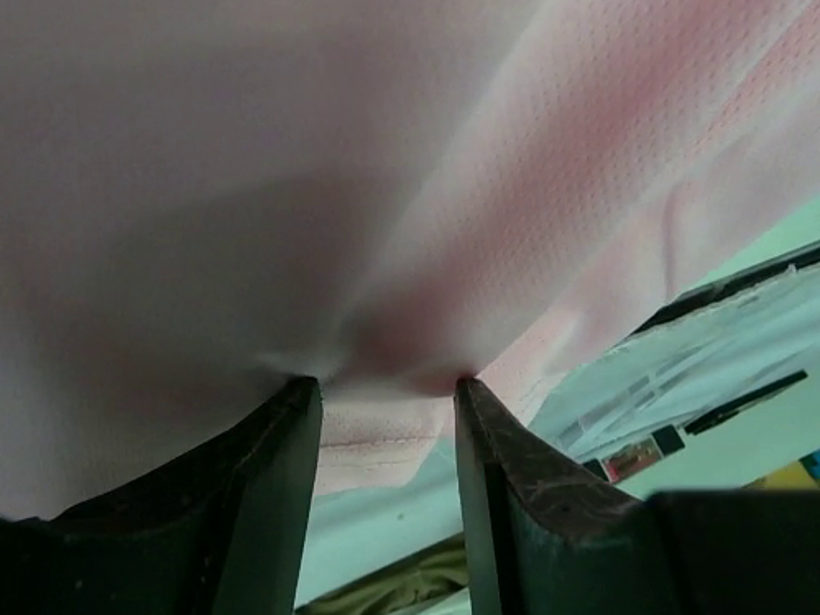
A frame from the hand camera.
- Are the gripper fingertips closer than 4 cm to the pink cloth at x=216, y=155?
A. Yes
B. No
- B.
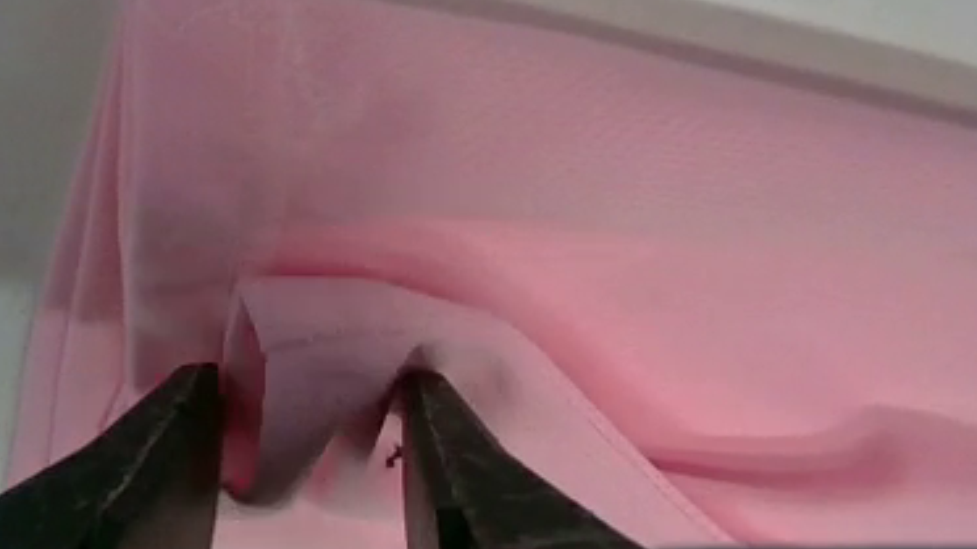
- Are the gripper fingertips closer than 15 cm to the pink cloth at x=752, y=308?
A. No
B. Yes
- B.
